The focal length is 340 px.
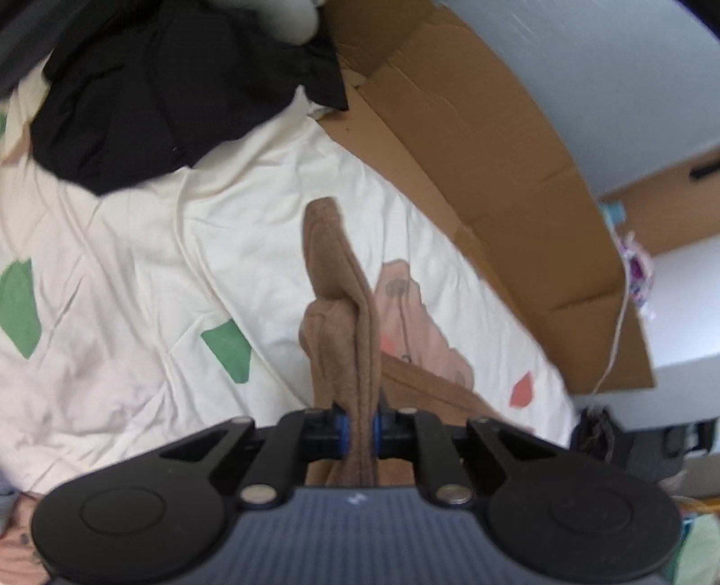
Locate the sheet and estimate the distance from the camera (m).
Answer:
[135, 279], 0.217 m

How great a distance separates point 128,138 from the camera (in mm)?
194

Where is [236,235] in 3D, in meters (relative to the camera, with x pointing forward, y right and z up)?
(0.262, -0.100, 0.067)

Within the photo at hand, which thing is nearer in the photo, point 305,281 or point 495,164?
point 305,281

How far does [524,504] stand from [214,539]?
0.058 m

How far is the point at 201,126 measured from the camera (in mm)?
219

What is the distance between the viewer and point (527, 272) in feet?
1.523

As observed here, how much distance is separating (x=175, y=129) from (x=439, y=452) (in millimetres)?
279

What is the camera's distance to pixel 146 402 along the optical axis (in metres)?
0.200

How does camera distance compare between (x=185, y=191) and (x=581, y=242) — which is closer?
(x=185, y=191)

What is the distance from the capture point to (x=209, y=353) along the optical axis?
234 mm

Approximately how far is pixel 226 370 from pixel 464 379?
0.894ft

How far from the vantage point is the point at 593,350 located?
473 millimetres

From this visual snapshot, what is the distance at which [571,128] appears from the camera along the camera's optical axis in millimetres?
312

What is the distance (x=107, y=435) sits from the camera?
0.182 m

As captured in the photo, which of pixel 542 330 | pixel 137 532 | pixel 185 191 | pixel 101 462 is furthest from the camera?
pixel 542 330

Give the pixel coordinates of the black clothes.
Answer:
(171,90)

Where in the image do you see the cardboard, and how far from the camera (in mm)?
[509,203], 413 mm

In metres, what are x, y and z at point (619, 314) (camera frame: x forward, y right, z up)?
(0.396, 0.395, 0.003)

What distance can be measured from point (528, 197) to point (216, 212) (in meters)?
0.379
